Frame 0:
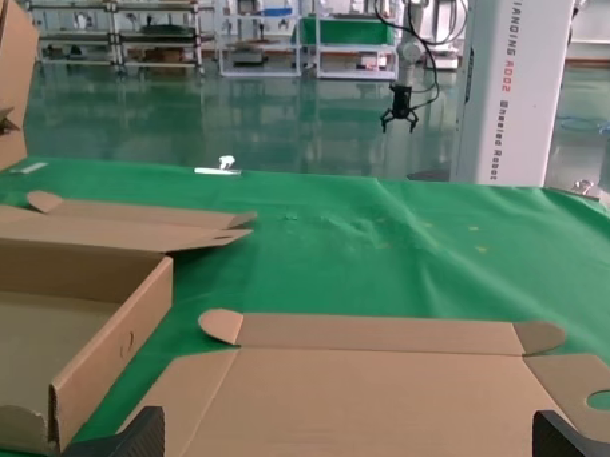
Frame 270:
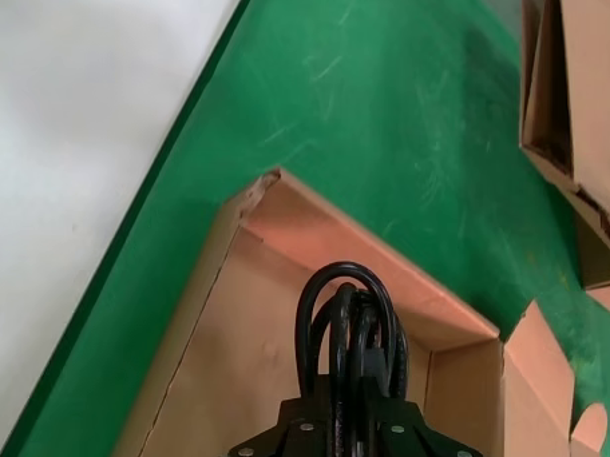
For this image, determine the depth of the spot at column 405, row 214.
about 37.6 cm
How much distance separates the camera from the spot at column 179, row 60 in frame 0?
about 498.8 cm
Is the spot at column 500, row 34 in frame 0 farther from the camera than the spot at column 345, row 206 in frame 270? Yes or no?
yes
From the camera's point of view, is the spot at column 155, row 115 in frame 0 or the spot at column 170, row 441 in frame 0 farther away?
the spot at column 155, row 115 in frame 0
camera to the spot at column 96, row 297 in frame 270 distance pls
about 24.1 cm
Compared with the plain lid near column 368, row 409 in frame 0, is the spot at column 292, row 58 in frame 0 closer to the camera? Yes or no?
no
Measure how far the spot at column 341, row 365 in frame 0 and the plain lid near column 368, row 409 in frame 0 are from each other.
about 5.5 cm
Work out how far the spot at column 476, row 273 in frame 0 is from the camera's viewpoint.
about 54.7 cm
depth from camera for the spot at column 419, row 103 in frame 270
about 43.4 cm
